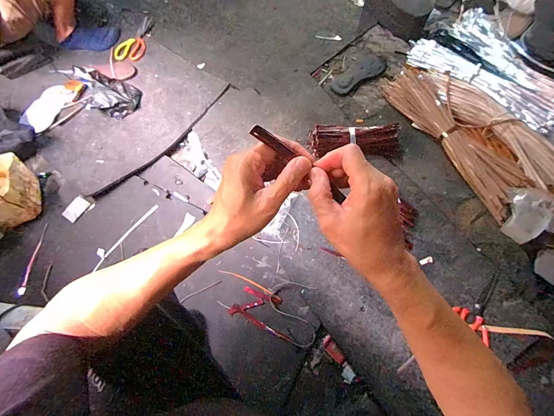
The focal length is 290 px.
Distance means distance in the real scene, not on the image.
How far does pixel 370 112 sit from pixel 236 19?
0.70 metres

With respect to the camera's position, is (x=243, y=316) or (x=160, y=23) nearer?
(x=243, y=316)

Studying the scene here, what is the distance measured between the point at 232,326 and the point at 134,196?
48.1 cm

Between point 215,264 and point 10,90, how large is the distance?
3.566ft

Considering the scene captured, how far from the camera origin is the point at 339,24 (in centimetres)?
113.4

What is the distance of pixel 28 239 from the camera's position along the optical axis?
823mm

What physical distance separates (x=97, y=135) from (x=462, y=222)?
116.9 centimetres

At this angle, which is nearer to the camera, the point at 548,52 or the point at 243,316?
the point at 243,316

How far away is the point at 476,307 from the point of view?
0.67 meters

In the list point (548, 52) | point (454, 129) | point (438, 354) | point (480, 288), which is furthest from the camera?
point (548, 52)

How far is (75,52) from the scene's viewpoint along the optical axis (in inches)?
46.16

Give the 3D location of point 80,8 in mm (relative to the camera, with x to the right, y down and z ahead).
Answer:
(-815, -827, 1212)

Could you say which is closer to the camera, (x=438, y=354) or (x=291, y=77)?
(x=438, y=354)

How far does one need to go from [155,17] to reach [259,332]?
52.12 inches

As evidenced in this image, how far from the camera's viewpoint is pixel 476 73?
908 mm

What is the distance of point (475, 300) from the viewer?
0.68 m

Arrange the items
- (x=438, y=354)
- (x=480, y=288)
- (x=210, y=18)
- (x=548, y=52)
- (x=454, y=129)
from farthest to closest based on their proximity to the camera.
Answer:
(x=210, y=18) → (x=548, y=52) → (x=454, y=129) → (x=480, y=288) → (x=438, y=354)

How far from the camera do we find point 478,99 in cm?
86.8

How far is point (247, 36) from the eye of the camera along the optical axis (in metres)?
1.15

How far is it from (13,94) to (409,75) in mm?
1447

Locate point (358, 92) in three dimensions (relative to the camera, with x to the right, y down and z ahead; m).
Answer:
(0.274, -0.390, 0.987)

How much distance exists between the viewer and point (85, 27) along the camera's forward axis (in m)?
1.18

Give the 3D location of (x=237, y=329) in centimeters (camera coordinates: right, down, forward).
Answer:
(-9.8, 30.0, 72.1)
